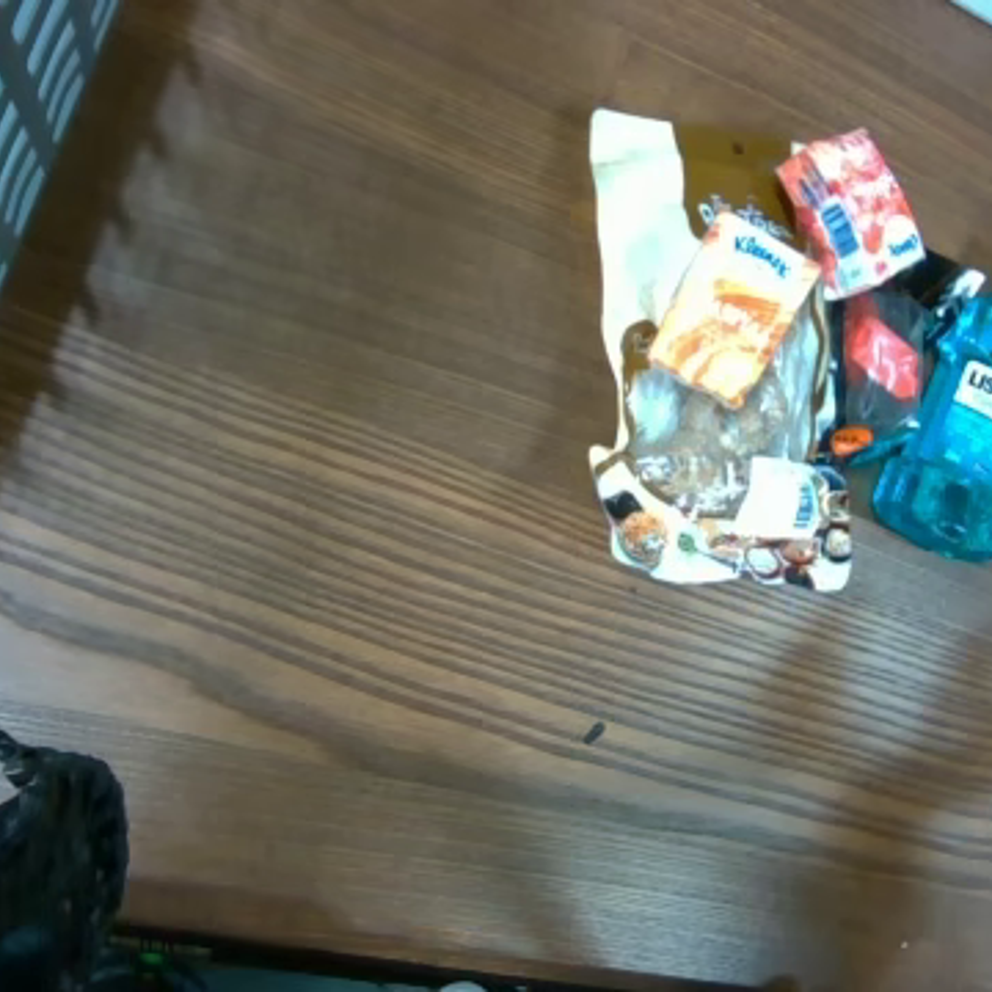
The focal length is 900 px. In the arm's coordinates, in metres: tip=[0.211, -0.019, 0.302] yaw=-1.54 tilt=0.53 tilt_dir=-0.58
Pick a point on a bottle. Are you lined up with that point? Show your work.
Bottle: pixel (946, 480)
Spot straight below the gripper: (342, 552)
Gap right in the image ≈ 0.303 m
Gap up in the image ≈ 0.034 m
Image right, in the arm's axes = (cos(yaw), sin(yaw)) = (cos(-1.54), sin(-1.54)) = (0.031, -1.000)
Image up, in the arm's axes = (-sin(yaw), cos(yaw)) = (1.000, 0.031)
Move = gap right × image right + gap up × image up = 0.303 × (0.031, -1.000) + 0.034 × (1.000, 0.031) = (0.043, -0.302) m
New position = tip + move = (0.211, -0.019) + (0.043, -0.302) = (0.254, -0.321) m
Length of the move = √(0.043² + (-0.302)²) = 0.305 m
Lined up (within 0.02 m)? 0.305 ≥ 0.02, so no
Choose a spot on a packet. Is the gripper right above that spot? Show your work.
Packet: pixel (855, 216)
Spot straight below the gripper: (342, 552)
Gap right in the image ≈ 0.227 m
Gap up in the image ≈ 0.156 m
Image right, in the arm's axes = (cos(yaw), sin(yaw)) = (cos(-1.54), sin(-1.54)) = (0.031, -1.000)
Image up, in the arm's axes = (-sin(yaw), cos(yaw)) = (1.000, 0.031)
Move = gap right × image right + gap up × image up = 0.227 × (0.031, -1.000) + 0.156 × (1.000, 0.031) = (0.163, -0.222) m
New position = tip + move = (0.211, -0.019) + (0.163, -0.222) = (0.374, -0.241) m
Length of the move = √(0.163² + (-0.222)²) = 0.275 m
Lined up (within 0.02 m)? 0.275 ≥ 0.02, so no
